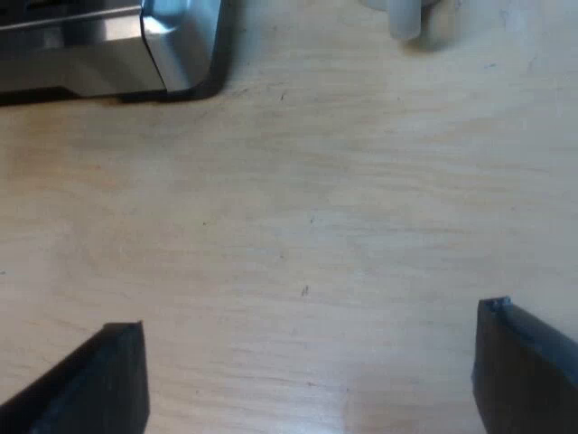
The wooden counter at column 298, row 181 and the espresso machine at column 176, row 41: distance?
99mm
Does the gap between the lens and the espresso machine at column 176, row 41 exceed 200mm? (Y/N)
Y
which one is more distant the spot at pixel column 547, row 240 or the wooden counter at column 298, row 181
the wooden counter at column 298, row 181
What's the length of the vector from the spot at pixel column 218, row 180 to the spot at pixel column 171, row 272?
58mm
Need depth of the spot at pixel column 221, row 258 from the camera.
290mm
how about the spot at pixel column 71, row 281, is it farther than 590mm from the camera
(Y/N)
N
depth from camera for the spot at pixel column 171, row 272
294mm
